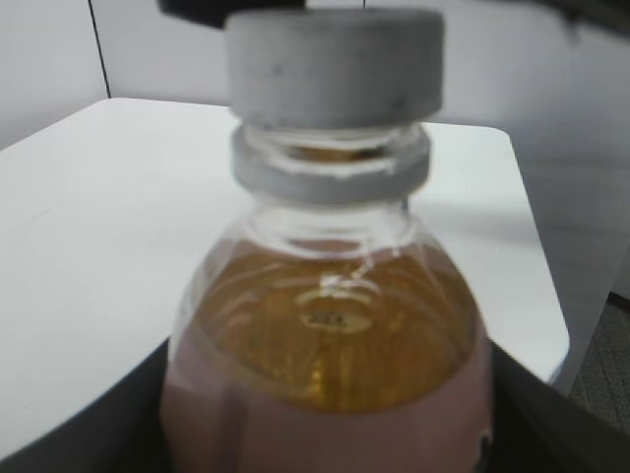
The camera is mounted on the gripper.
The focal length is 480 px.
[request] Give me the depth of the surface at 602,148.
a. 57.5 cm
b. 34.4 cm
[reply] a
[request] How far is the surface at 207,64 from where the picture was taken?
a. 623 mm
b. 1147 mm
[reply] a
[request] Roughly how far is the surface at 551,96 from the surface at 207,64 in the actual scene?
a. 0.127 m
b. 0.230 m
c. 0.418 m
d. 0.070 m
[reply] c
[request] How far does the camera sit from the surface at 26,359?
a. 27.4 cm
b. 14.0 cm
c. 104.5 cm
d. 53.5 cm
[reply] a
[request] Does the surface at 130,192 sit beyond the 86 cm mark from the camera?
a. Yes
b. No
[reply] b
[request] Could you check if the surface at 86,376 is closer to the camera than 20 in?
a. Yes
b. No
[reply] a
